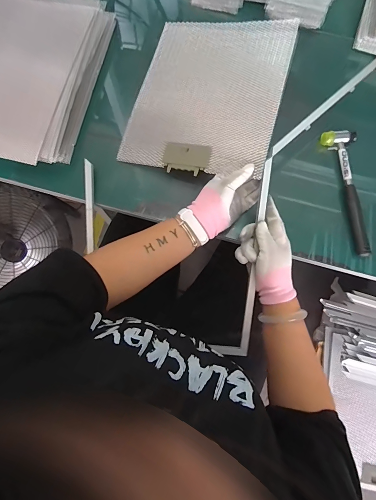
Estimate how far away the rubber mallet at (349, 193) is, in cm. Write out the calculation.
Endpoints: (341, 131), (357, 254)
Physical size ≈ 22.9 cm
Apparent size = √((357 - 341)² + (254 - 131)²) = 124 px
Focal length ≈ 290 px
Depth = focal length · physical size / apparent size = 290 · 22.9 / 124 = 53.6 cm
